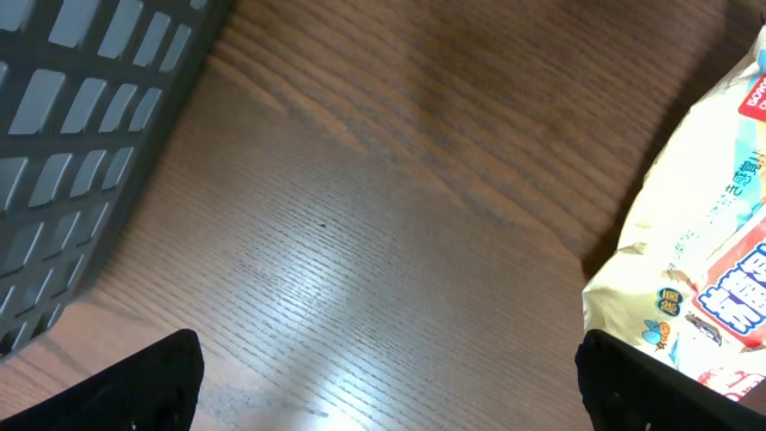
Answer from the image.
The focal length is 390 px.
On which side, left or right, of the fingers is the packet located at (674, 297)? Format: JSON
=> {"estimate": "right"}
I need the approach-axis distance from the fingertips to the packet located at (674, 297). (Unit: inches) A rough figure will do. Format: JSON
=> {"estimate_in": 4}
